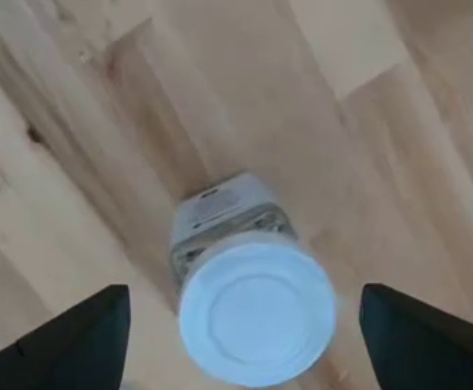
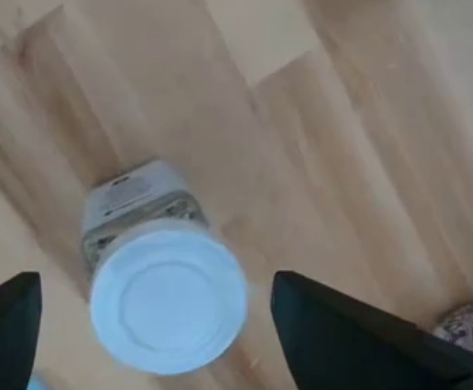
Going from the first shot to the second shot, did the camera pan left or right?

Right.

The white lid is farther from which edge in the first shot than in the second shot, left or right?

Left.

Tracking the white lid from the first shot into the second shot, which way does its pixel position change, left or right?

Left.

